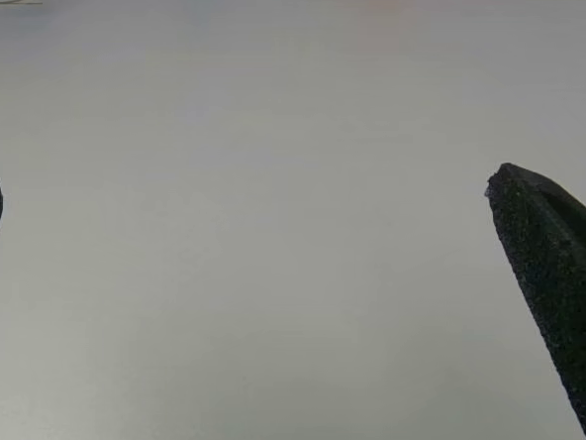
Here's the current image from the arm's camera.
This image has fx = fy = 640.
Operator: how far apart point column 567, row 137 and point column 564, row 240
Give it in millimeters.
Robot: 304 millimeters
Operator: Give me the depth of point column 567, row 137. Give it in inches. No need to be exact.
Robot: 15 inches
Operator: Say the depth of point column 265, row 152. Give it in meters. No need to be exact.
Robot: 0.35 meters
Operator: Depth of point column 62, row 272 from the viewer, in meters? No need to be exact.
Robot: 0.28 meters
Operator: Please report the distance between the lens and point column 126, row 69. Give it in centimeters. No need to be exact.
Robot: 41 centimeters
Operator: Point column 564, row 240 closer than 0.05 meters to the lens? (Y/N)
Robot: N
